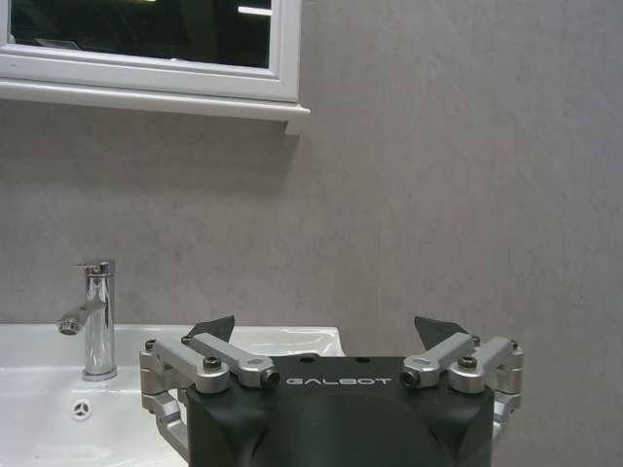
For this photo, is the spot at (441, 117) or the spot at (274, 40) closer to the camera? The spot at (274, 40).
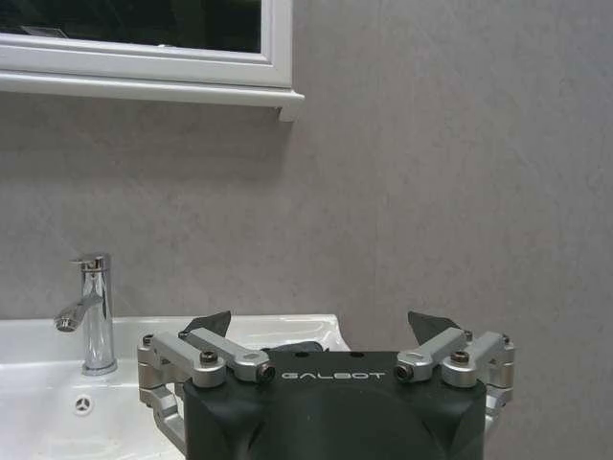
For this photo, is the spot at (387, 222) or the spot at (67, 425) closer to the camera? The spot at (67, 425).
